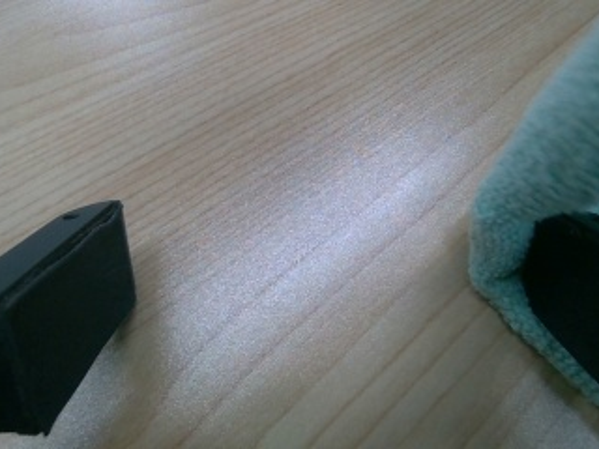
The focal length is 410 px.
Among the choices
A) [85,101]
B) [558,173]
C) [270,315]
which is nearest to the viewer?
[558,173]

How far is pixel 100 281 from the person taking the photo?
0.244 feet

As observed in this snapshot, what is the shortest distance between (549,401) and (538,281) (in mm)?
29

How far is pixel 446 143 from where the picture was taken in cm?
11.5

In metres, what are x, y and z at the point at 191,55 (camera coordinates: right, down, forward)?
(-0.033, -0.052, 0.126)

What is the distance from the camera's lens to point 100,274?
0.244ft

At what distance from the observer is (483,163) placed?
0.368ft

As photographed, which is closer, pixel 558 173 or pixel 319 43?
pixel 558 173

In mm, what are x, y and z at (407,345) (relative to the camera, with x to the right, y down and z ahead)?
(25, 28, 92)

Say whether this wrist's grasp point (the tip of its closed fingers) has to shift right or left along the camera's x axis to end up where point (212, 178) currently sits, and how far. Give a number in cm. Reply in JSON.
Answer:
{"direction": "left", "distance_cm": 2.8}

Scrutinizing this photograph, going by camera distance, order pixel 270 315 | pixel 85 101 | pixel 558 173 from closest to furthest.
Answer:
pixel 558 173 → pixel 270 315 → pixel 85 101

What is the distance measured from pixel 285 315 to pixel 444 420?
4.1 cm

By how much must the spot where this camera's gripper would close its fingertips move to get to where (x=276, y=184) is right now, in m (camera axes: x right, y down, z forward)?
(-0.011, -0.006, 0.001)

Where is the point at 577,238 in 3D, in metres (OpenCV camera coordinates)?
(0.050, 0.003, 0.072)

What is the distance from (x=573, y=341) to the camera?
0.075 m

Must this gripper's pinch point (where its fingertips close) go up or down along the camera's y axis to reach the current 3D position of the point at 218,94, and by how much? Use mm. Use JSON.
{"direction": "up", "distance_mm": 34}

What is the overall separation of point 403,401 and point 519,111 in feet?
0.295

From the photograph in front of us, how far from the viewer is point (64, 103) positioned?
11.7 centimetres

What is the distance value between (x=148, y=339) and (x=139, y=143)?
0.054 metres

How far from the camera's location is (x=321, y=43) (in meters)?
0.129

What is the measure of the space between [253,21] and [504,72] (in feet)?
0.267

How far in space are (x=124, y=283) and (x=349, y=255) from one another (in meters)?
0.051

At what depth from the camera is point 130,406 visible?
3.39 inches

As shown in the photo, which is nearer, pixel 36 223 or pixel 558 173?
pixel 558 173

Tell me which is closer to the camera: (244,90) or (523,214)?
(523,214)

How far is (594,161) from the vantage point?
6.4cm

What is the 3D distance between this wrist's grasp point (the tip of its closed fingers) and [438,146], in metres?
0.039
